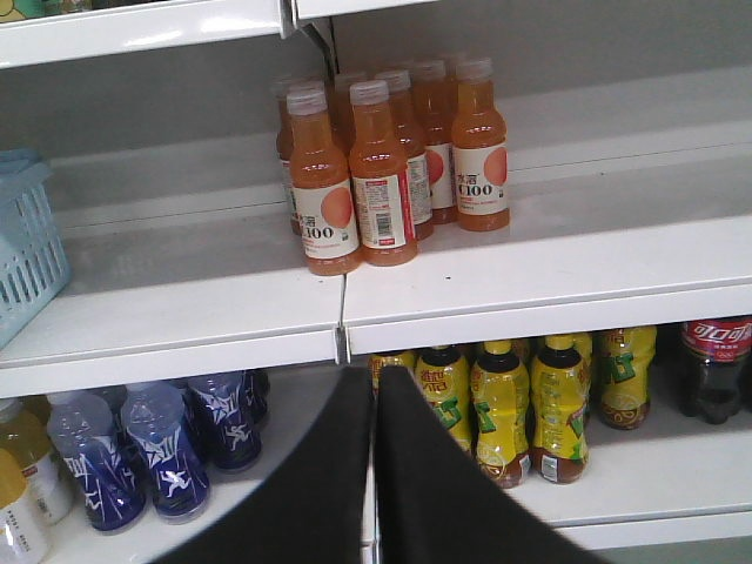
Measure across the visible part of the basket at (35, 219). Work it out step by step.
Physical size ≈ 18.3 cm
Endpoints: (35, 153), (35, 315)
Size in pixels = 315 - 153 = 162 px
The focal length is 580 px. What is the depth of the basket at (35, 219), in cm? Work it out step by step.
Depth = focal length * physical size / size in pixels = 580 * 18.3 / 162 = 65.5 cm
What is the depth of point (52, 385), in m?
0.578
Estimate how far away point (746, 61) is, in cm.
78.0
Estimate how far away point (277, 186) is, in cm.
86.0
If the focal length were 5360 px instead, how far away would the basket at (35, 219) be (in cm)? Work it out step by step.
Depth = focal length * physical size / size in pixels = 5360 * 18.3 / 162 = 605.5 cm
